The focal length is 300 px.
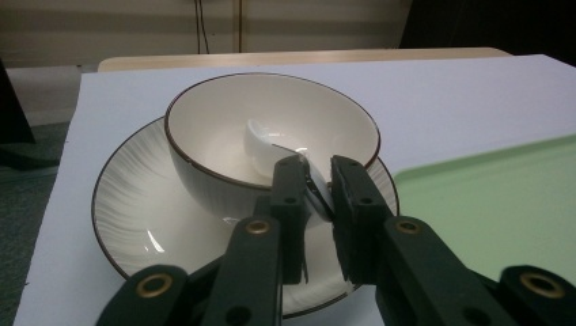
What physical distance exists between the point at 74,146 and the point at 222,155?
14.0 cm

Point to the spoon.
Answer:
(262, 139)

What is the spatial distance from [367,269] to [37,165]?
132.7 centimetres

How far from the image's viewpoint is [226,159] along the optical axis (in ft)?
0.621

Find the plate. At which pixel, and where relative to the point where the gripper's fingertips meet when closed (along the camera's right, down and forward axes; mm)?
(128, 197), offset (-107, 14, 66)

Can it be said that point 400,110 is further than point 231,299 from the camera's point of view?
Yes

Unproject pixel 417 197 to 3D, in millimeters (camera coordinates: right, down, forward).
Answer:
(101, 27, 229)

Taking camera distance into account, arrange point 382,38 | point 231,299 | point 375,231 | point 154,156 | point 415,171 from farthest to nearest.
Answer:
point 382,38, point 415,171, point 154,156, point 375,231, point 231,299

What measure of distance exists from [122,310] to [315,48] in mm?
1703

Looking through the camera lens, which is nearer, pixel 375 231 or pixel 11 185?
pixel 375 231

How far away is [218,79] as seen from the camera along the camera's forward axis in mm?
190

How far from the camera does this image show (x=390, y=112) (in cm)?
33.4

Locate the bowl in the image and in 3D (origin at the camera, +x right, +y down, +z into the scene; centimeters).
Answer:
[218, 122], at (-4.5, -2.6, 18.9)

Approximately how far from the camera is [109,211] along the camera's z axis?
6.43 inches

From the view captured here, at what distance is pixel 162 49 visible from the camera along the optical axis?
128.0 cm

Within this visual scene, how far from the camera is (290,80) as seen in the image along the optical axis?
0.205 meters

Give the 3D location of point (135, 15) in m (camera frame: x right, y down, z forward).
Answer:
(-0.608, -0.587, 1.161)

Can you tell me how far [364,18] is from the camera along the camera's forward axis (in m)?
1.612

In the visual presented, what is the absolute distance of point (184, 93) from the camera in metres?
0.171

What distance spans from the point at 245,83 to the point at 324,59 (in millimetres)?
329
